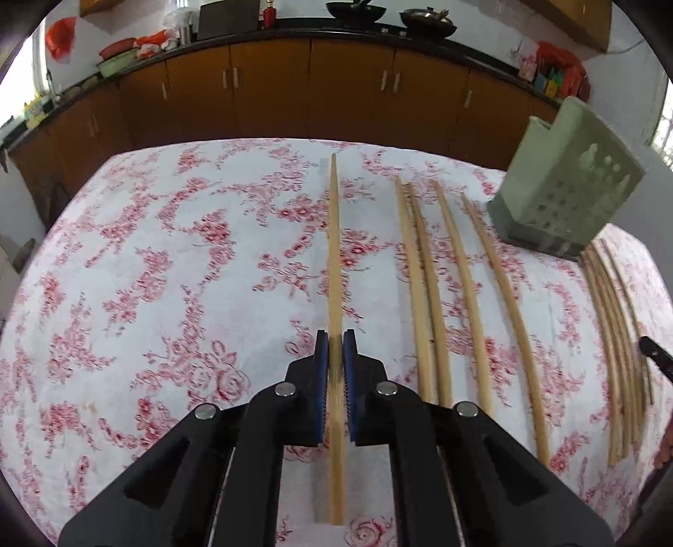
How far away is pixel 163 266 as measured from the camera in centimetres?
14.7

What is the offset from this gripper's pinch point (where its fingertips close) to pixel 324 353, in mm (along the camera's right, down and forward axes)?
(-4, -3, -29)

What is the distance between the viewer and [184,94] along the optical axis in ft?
3.05

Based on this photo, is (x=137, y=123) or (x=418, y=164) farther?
(x=137, y=123)

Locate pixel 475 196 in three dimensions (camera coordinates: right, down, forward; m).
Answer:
(0.141, -0.077, 0.226)

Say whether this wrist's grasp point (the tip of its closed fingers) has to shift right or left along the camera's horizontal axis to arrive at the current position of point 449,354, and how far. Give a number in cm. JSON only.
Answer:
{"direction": "right", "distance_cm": 6.3}

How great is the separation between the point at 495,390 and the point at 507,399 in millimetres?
11

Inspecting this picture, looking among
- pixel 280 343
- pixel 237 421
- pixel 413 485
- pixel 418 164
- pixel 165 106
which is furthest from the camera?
pixel 165 106

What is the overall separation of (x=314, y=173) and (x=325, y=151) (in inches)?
1.75

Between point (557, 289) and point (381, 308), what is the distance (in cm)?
17.1

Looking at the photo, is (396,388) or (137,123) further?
(137,123)

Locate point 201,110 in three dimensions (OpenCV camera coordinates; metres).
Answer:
(-0.702, -0.851, 1.029)

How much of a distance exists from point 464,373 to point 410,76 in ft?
4.21

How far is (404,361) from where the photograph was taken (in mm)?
127

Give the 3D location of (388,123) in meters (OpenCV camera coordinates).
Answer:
(0.267, -0.756, 1.140)

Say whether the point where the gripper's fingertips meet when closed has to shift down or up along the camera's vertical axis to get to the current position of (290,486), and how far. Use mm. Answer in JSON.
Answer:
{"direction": "down", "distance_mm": 60}

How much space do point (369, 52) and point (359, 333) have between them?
48.69 inches

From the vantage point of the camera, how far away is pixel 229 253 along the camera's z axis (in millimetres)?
158

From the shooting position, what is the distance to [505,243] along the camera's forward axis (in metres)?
0.19

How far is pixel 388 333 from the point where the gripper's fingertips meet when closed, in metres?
0.03

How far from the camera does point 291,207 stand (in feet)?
0.61

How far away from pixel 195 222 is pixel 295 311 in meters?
0.11

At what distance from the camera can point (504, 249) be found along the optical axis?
0.19 metres

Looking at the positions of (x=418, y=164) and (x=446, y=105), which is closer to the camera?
(x=418, y=164)

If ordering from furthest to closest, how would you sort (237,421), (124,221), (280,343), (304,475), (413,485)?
1. (124,221)
2. (280,343)
3. (304,475)
4. (237,421)
5. (413,485)

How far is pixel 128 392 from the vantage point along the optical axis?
0.10m

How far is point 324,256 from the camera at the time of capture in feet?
0.54
